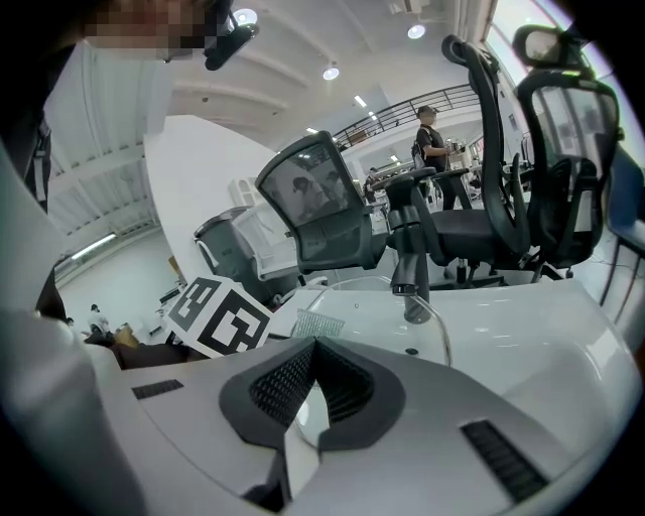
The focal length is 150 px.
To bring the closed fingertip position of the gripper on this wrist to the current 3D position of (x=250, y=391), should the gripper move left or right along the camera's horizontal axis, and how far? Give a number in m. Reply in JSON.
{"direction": "left", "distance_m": 0.021}

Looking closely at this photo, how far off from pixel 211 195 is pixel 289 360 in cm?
276.9

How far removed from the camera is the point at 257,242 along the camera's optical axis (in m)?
1.120

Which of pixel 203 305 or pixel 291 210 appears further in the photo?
pixel 291 210

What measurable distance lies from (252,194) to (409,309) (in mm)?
2919

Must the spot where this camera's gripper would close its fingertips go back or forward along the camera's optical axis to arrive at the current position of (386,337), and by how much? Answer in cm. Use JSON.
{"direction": "forward", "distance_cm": 11.7}

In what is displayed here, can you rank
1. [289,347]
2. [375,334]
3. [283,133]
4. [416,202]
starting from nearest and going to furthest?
1. [289,347]
2. [375,334]
3. [416,202]
4. [283,133]

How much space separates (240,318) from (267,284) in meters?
1.286

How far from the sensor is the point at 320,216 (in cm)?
72.9

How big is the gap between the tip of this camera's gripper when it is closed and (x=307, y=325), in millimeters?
153

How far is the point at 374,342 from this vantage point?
9.24 inches

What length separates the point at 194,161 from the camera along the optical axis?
5.711 ft

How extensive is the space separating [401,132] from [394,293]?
5586 millimetres

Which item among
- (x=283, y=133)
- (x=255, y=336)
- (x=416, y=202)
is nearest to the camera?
(x=255, y=336)

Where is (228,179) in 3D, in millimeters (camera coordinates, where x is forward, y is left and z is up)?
(2239, 1572, 1463)

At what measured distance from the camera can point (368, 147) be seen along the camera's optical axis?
159.11 inches

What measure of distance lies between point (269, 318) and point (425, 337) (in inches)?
8.66

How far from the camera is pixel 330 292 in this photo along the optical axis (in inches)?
15.83

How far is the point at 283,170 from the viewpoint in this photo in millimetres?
588

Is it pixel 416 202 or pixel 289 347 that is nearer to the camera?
pixel 289 347

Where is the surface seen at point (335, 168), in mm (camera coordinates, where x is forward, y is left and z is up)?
(528, -65, 364)

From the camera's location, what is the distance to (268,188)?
697 mm

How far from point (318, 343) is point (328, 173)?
0.617 meters

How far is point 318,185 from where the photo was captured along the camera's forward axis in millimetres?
607

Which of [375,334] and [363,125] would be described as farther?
[363,125]

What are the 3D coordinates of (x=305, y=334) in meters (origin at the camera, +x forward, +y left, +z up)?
(0.244, 0.021, -0.120)

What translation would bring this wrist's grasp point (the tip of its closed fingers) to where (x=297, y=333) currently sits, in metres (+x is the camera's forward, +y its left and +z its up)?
(0.141, 0.028, -0.067)
